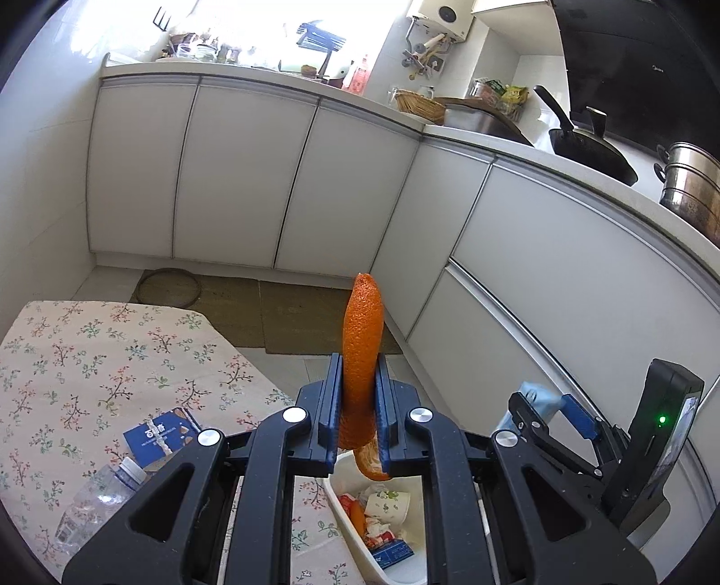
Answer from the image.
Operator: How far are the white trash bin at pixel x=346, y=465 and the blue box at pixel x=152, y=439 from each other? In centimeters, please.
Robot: 26.6 cm
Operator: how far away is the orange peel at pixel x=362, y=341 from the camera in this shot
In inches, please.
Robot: 4.2 in
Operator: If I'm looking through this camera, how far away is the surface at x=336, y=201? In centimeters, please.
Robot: 95.3 cm
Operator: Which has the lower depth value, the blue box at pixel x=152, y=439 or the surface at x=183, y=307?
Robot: the blue box at pixel x=152, y=439
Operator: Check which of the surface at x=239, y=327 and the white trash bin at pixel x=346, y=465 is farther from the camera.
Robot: the surface at x=239, y=327
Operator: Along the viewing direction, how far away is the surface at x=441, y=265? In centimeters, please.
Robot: 79.1 cm
